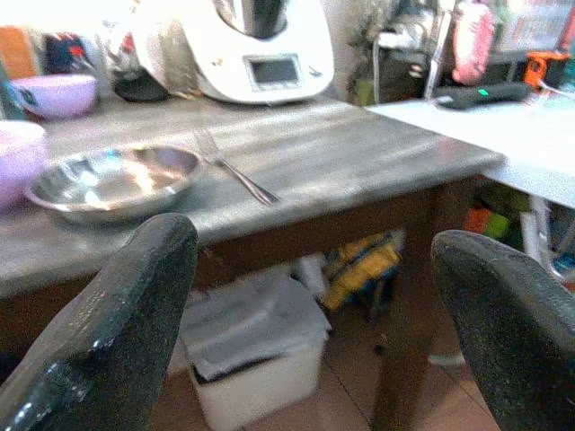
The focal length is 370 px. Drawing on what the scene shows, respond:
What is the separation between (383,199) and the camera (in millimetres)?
430

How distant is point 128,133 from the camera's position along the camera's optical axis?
0.576 metres

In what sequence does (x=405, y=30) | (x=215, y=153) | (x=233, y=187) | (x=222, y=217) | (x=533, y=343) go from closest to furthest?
1. (x=533, y=343)
2. (x=222, y=217)
3. (x=233, y=187)
4. (x=215, y=153)
5. (x=405, y=30)

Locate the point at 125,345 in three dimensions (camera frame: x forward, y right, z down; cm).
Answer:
(6.1, -2.7, 2.2)

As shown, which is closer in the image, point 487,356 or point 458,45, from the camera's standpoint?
point 487,356

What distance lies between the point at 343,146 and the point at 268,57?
1.058 ft

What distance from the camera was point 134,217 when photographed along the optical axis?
1.032 feet

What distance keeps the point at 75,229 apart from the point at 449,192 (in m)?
0.442

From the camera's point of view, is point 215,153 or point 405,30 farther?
point 405,30

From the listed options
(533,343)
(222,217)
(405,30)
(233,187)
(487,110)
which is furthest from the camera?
(405,30)

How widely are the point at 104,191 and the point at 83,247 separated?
9.2cm

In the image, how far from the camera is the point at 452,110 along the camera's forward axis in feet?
2.279

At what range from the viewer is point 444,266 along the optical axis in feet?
0.311

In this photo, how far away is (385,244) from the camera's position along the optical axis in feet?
2.806

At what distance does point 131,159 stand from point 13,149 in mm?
110

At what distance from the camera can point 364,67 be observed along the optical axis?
0.965 meters

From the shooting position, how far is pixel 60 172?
355 mm

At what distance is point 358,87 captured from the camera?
3.330 feet

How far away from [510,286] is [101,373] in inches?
2.94

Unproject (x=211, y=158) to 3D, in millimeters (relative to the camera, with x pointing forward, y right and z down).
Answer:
(457, -96, -71)

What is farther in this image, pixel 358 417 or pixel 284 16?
pixel 358 417

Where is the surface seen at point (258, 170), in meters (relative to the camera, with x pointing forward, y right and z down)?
(0.430, -0.035, -0.053)

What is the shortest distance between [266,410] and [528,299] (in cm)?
96.4
